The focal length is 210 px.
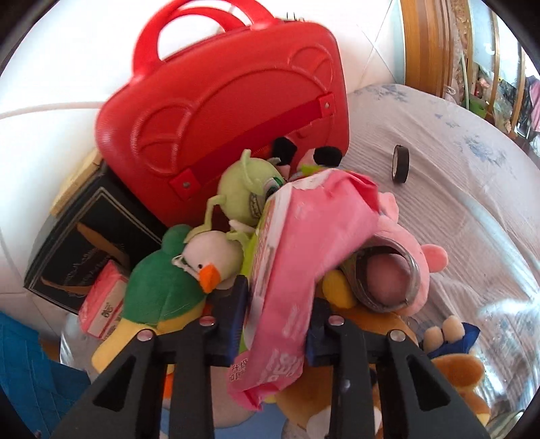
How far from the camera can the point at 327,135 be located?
0.245 meters

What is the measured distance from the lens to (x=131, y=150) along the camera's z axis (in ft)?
0.456

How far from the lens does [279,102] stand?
0.596 feet

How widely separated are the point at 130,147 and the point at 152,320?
15.7cm

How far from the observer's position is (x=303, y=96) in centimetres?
18.9

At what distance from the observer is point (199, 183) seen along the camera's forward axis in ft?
0.641

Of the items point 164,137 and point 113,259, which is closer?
point 164,137

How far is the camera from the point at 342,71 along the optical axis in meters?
0.191

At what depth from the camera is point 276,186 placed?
0.187 meters

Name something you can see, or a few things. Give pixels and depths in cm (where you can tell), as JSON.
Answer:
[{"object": "green monster", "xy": [243, 192], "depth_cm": 17.6}, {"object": "green duck", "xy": [162, 290], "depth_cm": 16.6}, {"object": "red case", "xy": [219, 111], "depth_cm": 16.0}, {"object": "tape roll", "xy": [388, 280], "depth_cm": 11.6}, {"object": "black box", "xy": [84, 243]}, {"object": "pink wipes pack", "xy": [297, 257], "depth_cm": 8.9}]

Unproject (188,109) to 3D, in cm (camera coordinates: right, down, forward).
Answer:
(-6.8, -10.0, 14.4)

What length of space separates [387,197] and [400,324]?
0.499 feet

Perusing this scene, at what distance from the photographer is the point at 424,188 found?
0.832ft

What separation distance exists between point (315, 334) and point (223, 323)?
0.039 meters

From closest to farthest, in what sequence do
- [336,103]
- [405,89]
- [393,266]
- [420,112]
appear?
[393,266]
[336,103]
[420,112]
[405,89]

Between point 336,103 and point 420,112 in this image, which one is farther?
point 420,112

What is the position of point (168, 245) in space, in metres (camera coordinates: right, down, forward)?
(-0.099, 0.017, 0.185)

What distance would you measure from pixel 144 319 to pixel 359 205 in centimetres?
20.1
